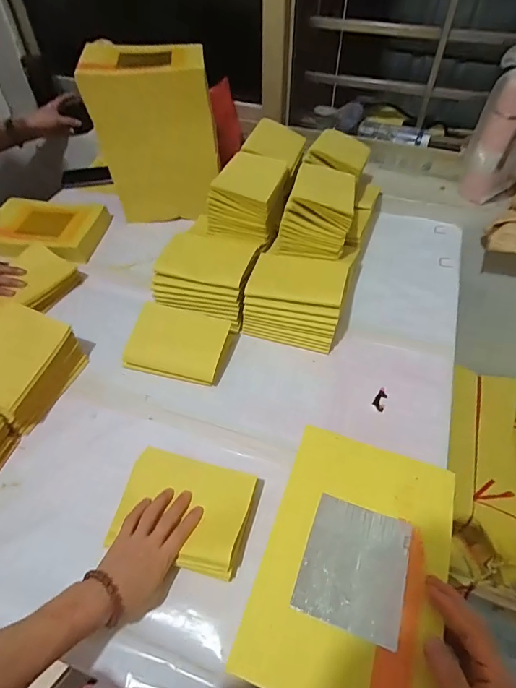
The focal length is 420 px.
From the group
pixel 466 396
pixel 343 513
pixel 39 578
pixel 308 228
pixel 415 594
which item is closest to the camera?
pixel 415 594

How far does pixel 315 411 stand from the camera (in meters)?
0.684

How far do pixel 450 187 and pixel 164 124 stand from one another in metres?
0.683

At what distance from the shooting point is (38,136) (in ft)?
4.155

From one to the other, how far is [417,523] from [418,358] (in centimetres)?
40.6

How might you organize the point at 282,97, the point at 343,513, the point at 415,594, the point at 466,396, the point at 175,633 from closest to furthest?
the point at 415,594
the point at 343,513
the point at 175,633
the point at 282,97
the point at 466,396

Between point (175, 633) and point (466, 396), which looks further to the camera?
point (466, 396)

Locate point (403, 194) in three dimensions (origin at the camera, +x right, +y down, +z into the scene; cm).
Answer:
(36.5, -37.6, 104.3)

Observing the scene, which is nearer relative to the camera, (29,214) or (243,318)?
(243,318)

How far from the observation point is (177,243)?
76.9cm

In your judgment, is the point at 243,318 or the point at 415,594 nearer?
the point at 415,594

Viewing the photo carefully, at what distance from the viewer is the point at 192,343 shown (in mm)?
700

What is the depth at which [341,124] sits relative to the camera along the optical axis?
3.679 feet

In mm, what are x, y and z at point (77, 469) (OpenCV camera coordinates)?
(-271, 189, 626)

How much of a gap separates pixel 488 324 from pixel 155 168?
1127mm

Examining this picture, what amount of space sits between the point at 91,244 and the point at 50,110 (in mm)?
571

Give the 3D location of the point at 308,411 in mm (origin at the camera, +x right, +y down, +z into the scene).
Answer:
(84, 112, 688)

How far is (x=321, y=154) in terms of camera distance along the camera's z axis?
0.831m

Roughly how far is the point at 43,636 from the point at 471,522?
0.978m

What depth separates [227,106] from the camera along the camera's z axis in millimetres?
1047

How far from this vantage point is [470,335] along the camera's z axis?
1.385 meters

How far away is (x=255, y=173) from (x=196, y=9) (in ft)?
2.235

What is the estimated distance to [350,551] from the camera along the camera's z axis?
381mm
